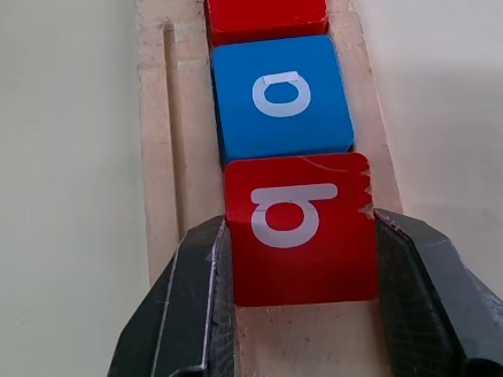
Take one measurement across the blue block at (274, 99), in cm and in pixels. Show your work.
True span ≈ 3.0 cm
Edge pixels: (218, 105), (343, 92)
Span in pixels = √((343 - 218)² + (105 - 92)²) = 126 px
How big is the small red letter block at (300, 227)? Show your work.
True span ≈ 3.0 cm
Edge pixels: (296, 156), (306, 302)
Span in pixels = √((306 - 296)² + (302 - 156)²) = 146 px
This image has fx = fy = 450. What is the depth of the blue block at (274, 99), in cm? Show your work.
Depth = focal length · true span / span in pixels = 450 · 3.0 / 126 = 10.7 cm
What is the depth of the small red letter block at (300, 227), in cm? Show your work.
Depth = focal length · true span / span in pixels = 450 · 3.0 / 146 = 9.2 cm
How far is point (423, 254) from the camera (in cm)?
7.4
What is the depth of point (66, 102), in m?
0.116
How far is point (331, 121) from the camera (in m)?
0.107
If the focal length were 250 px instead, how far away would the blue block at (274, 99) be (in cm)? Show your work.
Depth = focal length · true span / span in pixels = 250 · 3.0 / 126 = 6.0 cm
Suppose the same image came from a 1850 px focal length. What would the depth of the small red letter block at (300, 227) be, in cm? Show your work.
Depth = focal length · true span / span in pixels = 1850 · 3.0 / 146 = 38.0 cm
